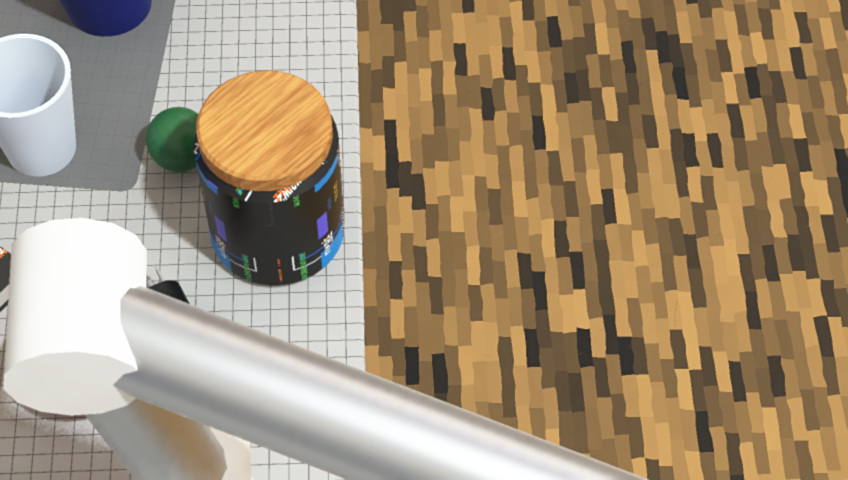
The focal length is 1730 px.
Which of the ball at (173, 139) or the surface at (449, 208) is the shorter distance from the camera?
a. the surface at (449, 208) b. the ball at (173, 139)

b

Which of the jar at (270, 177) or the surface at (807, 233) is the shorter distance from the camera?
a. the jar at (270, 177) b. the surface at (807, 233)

a

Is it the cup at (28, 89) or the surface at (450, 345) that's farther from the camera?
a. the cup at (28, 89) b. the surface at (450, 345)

b

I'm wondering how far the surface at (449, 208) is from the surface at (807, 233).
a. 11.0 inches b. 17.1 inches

b

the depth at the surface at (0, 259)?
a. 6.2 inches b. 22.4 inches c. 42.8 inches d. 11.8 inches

c

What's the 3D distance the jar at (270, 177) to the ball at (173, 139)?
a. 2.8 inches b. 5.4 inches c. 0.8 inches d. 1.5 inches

b

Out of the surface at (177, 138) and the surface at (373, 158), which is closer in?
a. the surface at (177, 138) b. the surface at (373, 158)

a

